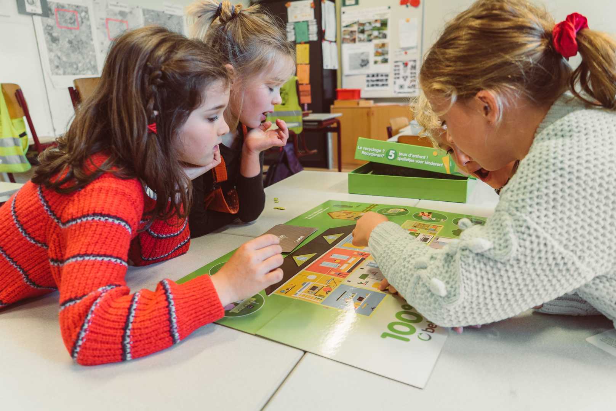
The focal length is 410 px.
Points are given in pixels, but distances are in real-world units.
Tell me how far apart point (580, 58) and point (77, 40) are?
10.6ft

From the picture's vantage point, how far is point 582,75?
1.77 feet

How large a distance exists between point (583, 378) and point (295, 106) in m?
3.22

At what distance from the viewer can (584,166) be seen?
0.47 m

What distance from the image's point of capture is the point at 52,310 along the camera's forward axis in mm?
677

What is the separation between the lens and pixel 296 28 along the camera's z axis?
4422mm

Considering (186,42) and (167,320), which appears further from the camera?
(186,42)

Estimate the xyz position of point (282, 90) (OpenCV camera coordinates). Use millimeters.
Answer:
(-214, -964, 3404)

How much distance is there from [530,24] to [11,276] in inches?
34.9

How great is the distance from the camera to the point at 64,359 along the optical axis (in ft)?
1.78

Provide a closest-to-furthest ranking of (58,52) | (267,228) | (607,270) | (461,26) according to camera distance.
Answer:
(607,270) < (461,26) < (267,228) < (58,52)

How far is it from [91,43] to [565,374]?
3.42m

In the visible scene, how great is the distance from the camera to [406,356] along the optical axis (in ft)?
1.65

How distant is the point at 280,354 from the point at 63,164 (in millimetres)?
450

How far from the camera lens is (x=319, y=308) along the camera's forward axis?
24.1 inches

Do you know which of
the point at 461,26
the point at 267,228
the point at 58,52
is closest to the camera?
the point at 461,26

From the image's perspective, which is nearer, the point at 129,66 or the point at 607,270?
the point at 607,270

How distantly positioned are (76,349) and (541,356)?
58 cm

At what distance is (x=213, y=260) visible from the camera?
825 millimetres

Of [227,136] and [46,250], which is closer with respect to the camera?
[46,250]

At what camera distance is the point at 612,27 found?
3008 millimetres

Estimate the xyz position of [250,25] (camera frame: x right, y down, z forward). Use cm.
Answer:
(-16, -50, 112)

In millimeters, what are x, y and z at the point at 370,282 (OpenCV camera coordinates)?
(104, 130, 680)
